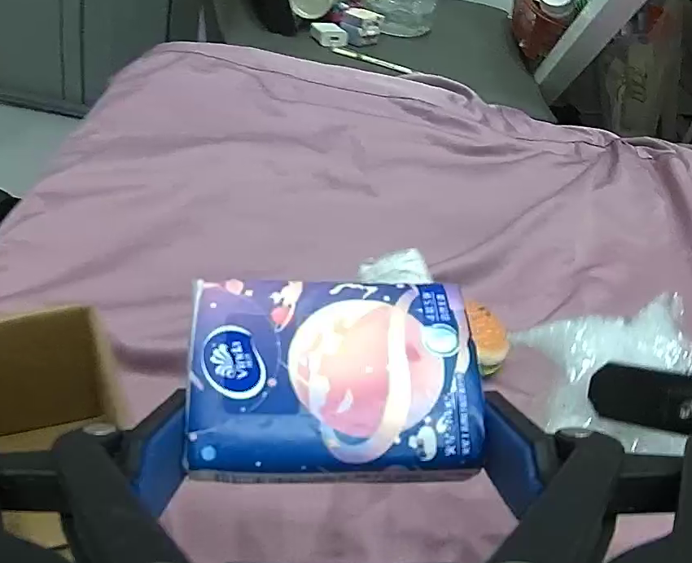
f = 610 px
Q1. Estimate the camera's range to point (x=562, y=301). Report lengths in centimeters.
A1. 45.1 cm.

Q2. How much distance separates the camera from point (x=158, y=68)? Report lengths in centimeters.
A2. 57.1 cm.

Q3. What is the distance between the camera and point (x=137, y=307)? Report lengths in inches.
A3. 14.6 in.

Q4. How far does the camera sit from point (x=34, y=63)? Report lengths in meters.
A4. 1.245 m.

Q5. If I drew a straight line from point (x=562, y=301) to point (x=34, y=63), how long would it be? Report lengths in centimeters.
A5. 131.8 cm.

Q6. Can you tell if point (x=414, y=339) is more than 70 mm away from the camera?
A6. Yep.

